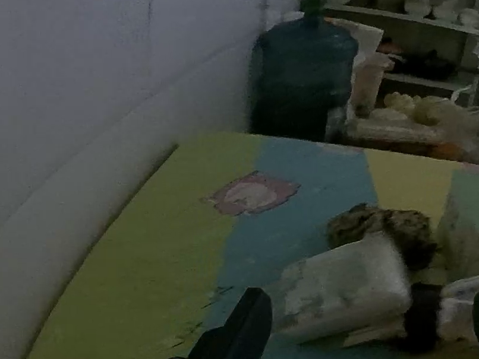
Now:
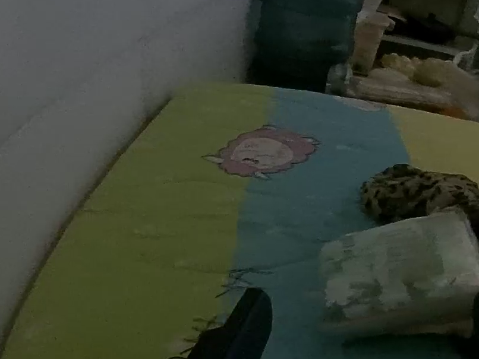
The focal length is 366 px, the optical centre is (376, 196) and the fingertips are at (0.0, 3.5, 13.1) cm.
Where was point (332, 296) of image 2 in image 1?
[288, 307]
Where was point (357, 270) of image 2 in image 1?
[306, 286]
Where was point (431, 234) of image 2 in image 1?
[361, 255]
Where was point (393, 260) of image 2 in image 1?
[332, 277]
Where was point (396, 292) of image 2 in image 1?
[333, 301]
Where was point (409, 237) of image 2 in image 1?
[345, 259]
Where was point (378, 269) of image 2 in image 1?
[321, 285]
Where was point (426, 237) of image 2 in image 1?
[358, 257]
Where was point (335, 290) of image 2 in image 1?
[290, 302]
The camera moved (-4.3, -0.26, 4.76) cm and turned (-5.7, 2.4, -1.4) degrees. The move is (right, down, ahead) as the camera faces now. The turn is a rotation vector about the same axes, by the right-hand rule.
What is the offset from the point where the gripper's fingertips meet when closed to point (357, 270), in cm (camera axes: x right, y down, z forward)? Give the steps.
Same point in image 1: (306, 286)
Lens distortion: small
Without the rotation = (306, 286) rotated by (5.7, -2.4, 1.4) degrees = (290, 247)
Parallax in x = 290 - 357 = -67 px
Pixels from centre = 290 - 376 = -86 px
Depth = (focal length * move right - pixels from centre * move ahead) / parallax = (366 * (-4.3) - (-86) * 4.76) / (-67) = (-1573.8 - (-409.36)) / (-67) = -1164.44 / (-67) = 17.4 cm
Right of the camera = (x - centre x) * depth / focal length = (357 - 376) * 17.4 / 366 = -0.9 cm
Down from the camera = (y - centre y) * depth / focal length = (270 - 196) * 17.4 / 366 = 3.5 cm
Offset = (right, down, depth) - fingertips = (-0.9, 3.5, 17.4) - (0.0, 3.5, 13.1) = (-0.9, 0.0, 4.3) cm
Would the fingertips close on that exact spot? no
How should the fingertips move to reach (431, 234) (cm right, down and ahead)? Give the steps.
Same point in image 1: (361, 255)
Lens distortion: small
Without the rotation = (361, 255) rotated by (5.7, -2.4, 1.4) degrees = (345, 218)
Parallax in x = 345 - 431 = -86 px
Pixels from centre = 345 - 376 = -31 px
Depth = (focal length * move right - pixels from centre * move ahead) / parallax = (366 * (-4.3) - (-31) * 4.76) / (-86) = (-1573.8 - (-147.56)) / (-86) = -1426.24 / (-86) = 16.6 cm
Right of the camera = (x - centre x) * depth / focal length = (431 - 376) * 16.6 / 366 = 2.5 cm
Down from the camera = (y - centre y) * depth / focal length = (234 - 196) * 16.6 / 366 = 1.7 cm
Offset = (right, down, depth) - fingertips = (2.5, 1.7, 16.6) - (0.0, 3.5, 13.1) = (2.5, -1.8, 3.5) cm
Would the fingertips close on that exact spot? no
